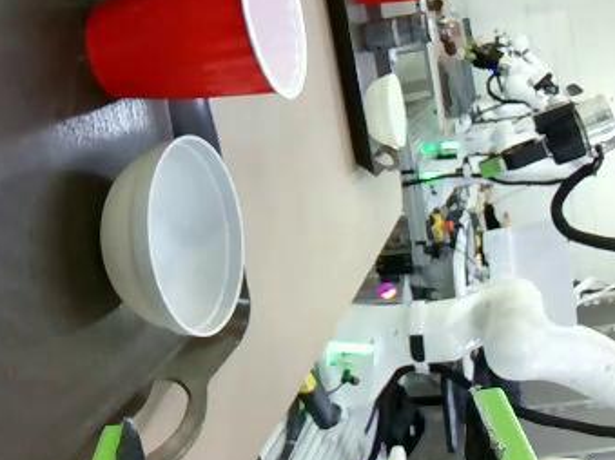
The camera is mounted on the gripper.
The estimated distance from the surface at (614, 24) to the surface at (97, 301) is two hundred two inches.
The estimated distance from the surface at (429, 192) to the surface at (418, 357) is sixty-three inches.
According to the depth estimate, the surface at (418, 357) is forty-six inches from the camera.
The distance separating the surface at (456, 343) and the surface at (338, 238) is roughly sixteen inches.
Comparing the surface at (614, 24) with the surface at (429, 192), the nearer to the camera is the surface at (429, 192).
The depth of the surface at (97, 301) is fourteen inches.
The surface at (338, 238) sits thirty-three inches from the camera.
